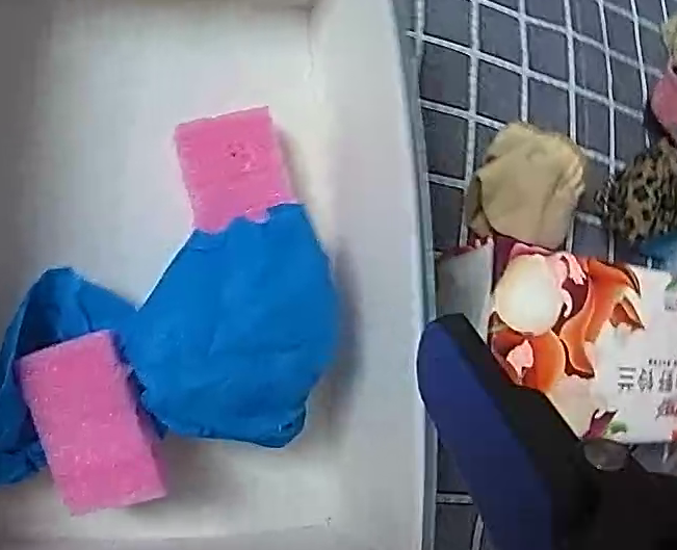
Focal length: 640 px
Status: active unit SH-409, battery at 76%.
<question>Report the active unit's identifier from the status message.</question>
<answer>SH-409</answer>
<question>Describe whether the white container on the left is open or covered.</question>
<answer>The white container is open, with its contents in view.</answer>
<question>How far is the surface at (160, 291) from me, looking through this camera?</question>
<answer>The depth is 24.1 cm.</answer>
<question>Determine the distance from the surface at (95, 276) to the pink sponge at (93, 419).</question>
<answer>It comes to 7.5 cm.</answer>
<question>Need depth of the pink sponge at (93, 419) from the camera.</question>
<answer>Somewhere near 22.6 cm.</answer>
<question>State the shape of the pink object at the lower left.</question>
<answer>a rectangular block</answer>
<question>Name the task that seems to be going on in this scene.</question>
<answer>sorting items into a box</answer>
